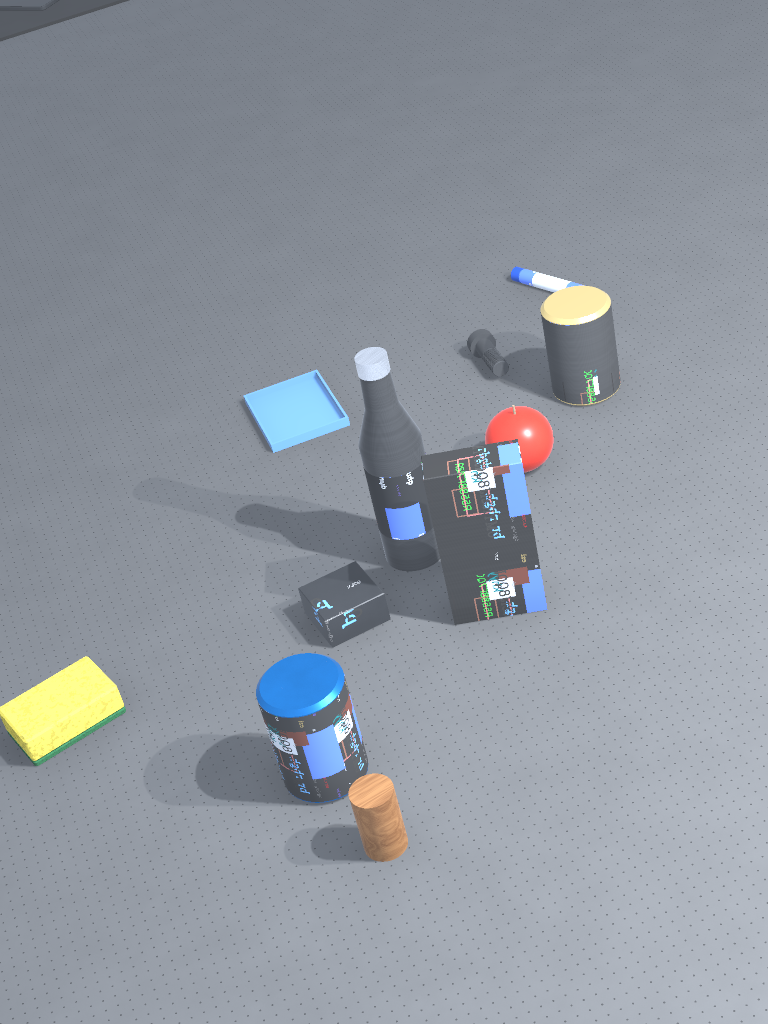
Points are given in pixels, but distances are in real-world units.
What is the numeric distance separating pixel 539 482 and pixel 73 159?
120.1 centimetres

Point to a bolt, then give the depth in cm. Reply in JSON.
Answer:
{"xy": [487, 351], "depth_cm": 183.7}

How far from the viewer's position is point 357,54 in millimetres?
2663

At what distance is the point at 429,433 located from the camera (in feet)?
5.822

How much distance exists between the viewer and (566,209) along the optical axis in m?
2.115

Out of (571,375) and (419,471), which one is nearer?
(419,471)

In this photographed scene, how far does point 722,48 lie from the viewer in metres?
2.414

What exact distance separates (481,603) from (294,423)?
1.383 ft

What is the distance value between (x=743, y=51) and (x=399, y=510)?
3.912 ft

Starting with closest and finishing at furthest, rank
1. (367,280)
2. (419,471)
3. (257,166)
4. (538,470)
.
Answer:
(419,471) < (538,470) < (367,280) < (257,166)

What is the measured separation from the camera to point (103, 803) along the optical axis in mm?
1425

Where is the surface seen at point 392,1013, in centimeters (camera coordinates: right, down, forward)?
(0.6, 36.7, 119.9)

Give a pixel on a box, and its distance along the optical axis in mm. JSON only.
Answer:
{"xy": [484, 531], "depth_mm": 1455}

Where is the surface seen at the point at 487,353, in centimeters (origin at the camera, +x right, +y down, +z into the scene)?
(11.6, -17.8, 183.5)

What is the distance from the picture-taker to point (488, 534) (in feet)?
4.782

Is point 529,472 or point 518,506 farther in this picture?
point 529,472

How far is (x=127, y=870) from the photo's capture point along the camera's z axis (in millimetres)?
1358

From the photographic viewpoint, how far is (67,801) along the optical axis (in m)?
1.435

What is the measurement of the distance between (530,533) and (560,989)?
42.5 cm
